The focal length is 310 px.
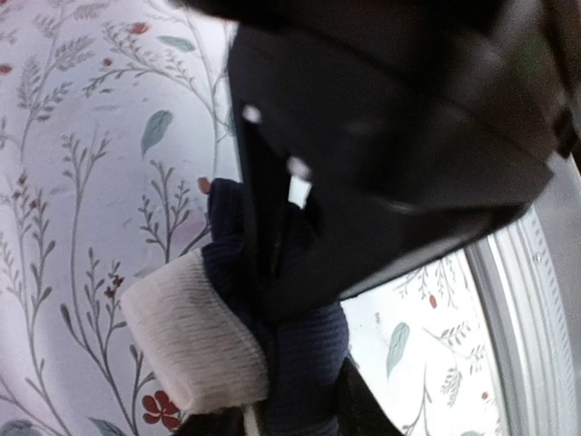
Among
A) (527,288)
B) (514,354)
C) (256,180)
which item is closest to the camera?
(256,180)

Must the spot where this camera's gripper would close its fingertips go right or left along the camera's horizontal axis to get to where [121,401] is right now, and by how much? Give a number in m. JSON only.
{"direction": "left", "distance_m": 0.061}

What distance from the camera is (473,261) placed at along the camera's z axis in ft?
0.619

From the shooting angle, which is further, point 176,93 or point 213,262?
point 176,93

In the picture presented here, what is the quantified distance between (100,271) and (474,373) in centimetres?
21.4

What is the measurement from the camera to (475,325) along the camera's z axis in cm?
16.8

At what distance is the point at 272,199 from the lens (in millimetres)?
83

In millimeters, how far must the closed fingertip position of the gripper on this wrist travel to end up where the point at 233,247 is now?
45

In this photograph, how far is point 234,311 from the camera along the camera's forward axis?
0.292 feet

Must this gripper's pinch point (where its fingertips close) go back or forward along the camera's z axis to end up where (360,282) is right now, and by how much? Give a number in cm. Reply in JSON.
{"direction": "back", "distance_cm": 4.4}

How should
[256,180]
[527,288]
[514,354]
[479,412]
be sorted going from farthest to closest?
[527,288] > [514,354] > [479,412] > [256,180]

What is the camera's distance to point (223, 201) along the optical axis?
0.326 feet

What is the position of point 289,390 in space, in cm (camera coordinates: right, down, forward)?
(0.0, 4.9, 7.6)

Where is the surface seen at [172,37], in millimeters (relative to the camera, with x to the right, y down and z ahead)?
(-65, -99, 148)

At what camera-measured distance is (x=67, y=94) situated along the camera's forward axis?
0.114 meters

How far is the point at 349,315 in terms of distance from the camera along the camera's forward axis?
136 millimetres

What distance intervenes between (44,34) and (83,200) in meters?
0.110

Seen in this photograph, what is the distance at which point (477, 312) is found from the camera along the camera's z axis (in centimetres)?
17.3

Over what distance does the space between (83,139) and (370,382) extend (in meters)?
0.171

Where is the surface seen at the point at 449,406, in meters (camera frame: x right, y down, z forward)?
(0.095, 0.114, 0.141)

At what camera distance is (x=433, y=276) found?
165mm

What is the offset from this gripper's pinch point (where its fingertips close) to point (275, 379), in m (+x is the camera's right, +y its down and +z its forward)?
(-0.004, -0.006, -0.017)

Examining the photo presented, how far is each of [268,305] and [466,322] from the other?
5.86 inches

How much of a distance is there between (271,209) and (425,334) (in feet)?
0.404

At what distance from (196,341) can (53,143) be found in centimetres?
10.4

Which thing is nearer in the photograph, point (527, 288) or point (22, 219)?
point (22, 219)
